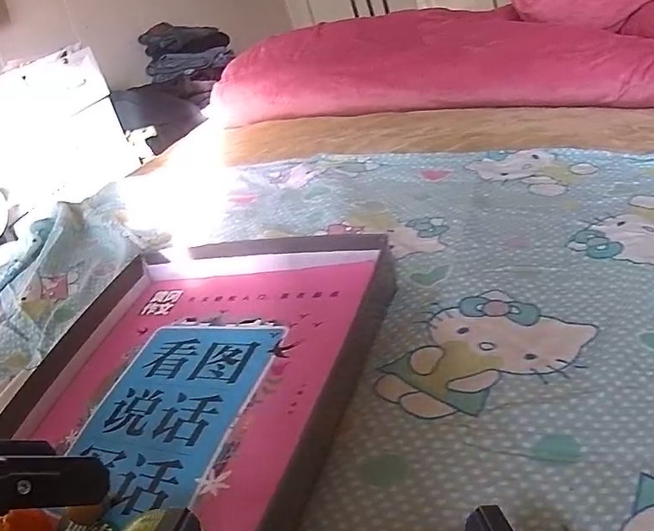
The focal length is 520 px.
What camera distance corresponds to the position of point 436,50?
757mm

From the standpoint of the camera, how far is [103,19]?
1934 mm

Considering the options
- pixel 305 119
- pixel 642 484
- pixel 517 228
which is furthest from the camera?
pixel 305 119

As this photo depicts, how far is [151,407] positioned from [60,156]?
1.395 metres

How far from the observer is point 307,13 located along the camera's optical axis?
3.267 metres

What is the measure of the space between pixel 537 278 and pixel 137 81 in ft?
7.325

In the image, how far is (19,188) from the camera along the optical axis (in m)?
1.298

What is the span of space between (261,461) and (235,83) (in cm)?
81.5

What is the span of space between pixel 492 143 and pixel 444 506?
42.9 centimetres

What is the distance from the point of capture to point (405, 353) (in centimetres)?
29.4

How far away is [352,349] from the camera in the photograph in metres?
0.272

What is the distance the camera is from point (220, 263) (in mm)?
408

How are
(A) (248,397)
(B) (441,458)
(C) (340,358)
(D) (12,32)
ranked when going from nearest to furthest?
(B) (441,458) < (C) (340,358) < (A) (248,397) < (D) (12,32)

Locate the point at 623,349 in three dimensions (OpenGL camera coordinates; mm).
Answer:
(165, -39, -252)

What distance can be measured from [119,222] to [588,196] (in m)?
0.496

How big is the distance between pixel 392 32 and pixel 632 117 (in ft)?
1.506

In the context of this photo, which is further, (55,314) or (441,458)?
(55,314)

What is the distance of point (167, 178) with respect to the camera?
0.729m

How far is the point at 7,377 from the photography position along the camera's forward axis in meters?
0.399

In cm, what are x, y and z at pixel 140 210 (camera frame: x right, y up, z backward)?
(-23.3, 7.6, -62.9)

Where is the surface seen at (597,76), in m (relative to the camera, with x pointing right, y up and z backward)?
(0.362, 0.280, -0.617)

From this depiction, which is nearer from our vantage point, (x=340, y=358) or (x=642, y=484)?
(x=642, y=484)
